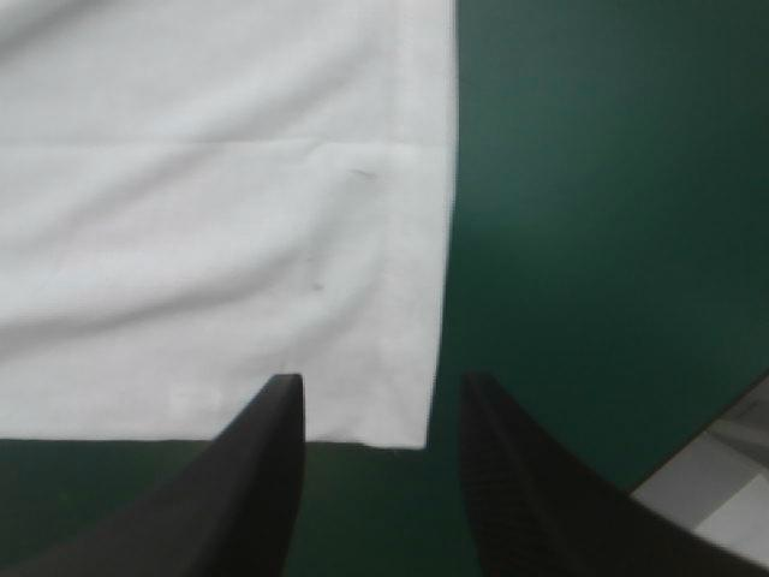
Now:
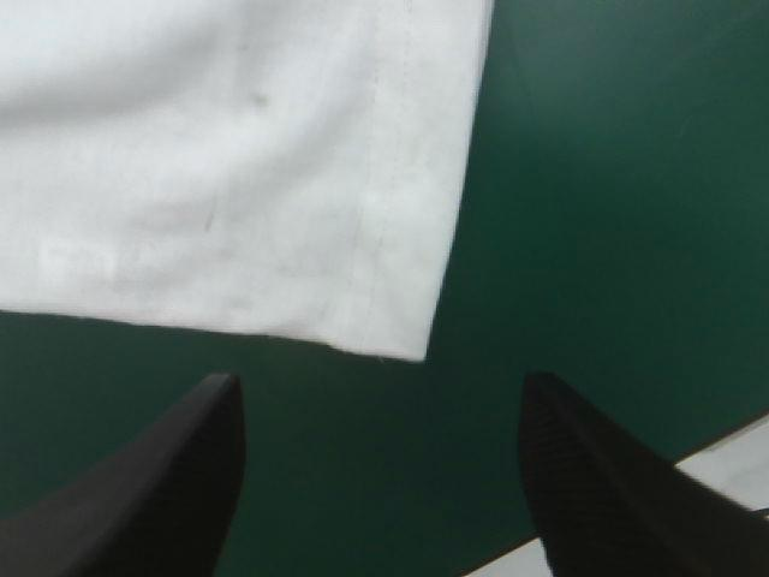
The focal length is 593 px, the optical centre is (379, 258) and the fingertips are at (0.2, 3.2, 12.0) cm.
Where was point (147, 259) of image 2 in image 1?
[242, 394]
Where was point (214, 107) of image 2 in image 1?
[291, 294]
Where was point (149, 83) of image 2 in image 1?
[253, 283]
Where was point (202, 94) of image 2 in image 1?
[284, 287]
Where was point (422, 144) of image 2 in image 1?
[415, 307]
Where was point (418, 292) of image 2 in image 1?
[418, 400]
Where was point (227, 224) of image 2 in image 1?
[295, 366]
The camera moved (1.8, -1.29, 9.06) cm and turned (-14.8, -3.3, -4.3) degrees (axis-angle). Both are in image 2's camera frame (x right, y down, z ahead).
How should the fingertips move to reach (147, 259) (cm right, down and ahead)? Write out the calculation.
Same point in image 1: (242, 394)
Lens distortion: small
With the camera's turn undone = (242, 394) rotated by (14.8, 3.3, 4.3) degrees = (277, 229)
Shift in x = 277 - 147 = 130 px
Pixels from centre = 277 - 379 = -102 px
Depth = (focal length * move right - pixels from centre * move ahead) / shift = (593 * 1.8 - (-102) * 9.06) / 130 = (1067.4 - (-924.12)) / 130 = 1991.52 / 130 = 15.3 cm
Right of the camera = (x - centre x) * depth / focal length = (147 - 379) * 15.3 / 593 = -6.0 cm
Down from the camera = (y - centre y) * depth / focal length = (259 - 258) * 15.3 / 593 = 0.0 cm
Offset = (right, down, depth) - fingertips = (-6.0, 0.0, 15.3) - (0.2, 3.2, 12.0) = (-6.2, -3.2, 3.3) cm
Between the fingers? no
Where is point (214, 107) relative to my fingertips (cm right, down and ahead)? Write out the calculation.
Same point in image 1: (291, 294)
Lens distortion: small
With the camera's turn undone = (291, 294) rotated by (14.8, 3.3, 4.3) degrees = (328, 134)
Shift in x = 328 - 214 = 114 px
Pixels from centre = 328 - 379 = -51 px
Depth = (focal length * move right - pixels from centre * move ahead) / shift = (593 * 1.8 - (-51) * 9.06) / 114 = (1067.4 - (-462.06)) / 114 = 1529.46 / 114 = 13.4 cm
Right of the camera = (x - centre x) * depth / focal length = (214 - 379) * 13.4 / 593 = -3.7 cm
Down from the camera = (y - centre y) * depth / focal length = (107 - 258) * 13.4 / 593 = -3.4 cm
Offset = (right, down, depth) - fingertips = (-3.7, -3.4, 13.4) - (0.2, 3.2, 12.0) = (-3.9, -6.6, 1.4) cm
Between the fingers? no
